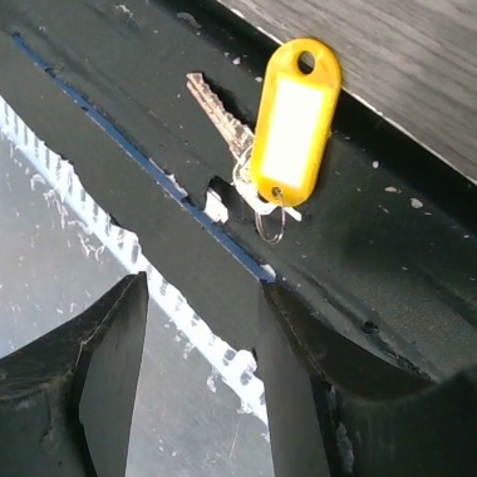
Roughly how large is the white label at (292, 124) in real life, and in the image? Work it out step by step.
Physical size ≈ 2.9 cm
Endpoints: (278, 181), (302, 84)
Apparent size = √((302 - 278)² + (181 - 84)²) = 100 px
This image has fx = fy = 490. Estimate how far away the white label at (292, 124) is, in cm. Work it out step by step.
Distance = focal length × physical size / apparent size = 490 × 2.9 / 100 = 14.2 cm
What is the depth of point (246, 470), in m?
0.233
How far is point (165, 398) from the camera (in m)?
0.270
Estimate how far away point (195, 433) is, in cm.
25.8
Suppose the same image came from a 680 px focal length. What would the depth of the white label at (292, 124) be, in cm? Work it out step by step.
Distance = focal length × physical size / apparent size = 680 × 2.9 / 100 = 19.7 cm
